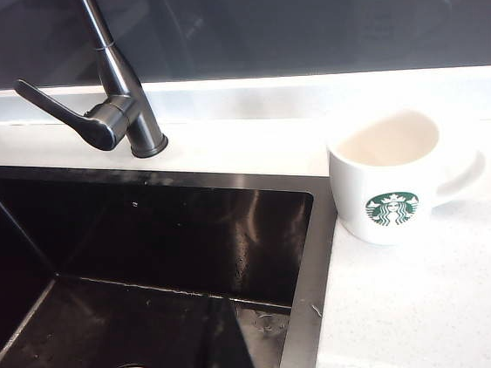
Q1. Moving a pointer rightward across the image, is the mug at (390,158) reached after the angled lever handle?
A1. yes

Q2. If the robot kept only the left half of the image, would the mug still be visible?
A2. no

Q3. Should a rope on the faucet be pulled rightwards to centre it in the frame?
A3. yes

